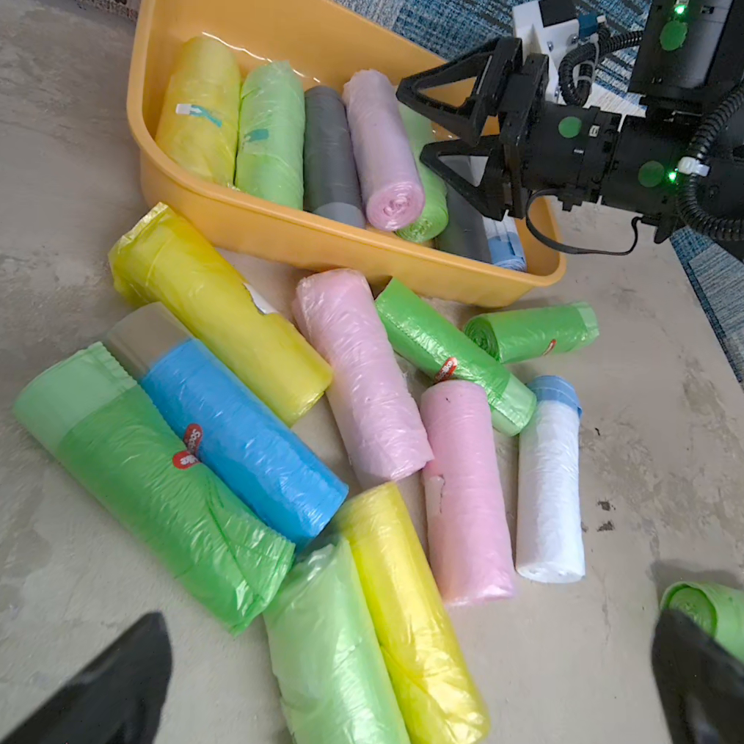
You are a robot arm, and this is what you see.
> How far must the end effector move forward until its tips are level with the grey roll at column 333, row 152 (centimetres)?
33
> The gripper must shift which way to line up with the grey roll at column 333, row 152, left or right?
left
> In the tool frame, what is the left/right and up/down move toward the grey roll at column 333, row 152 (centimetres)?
left by 6, up by 5
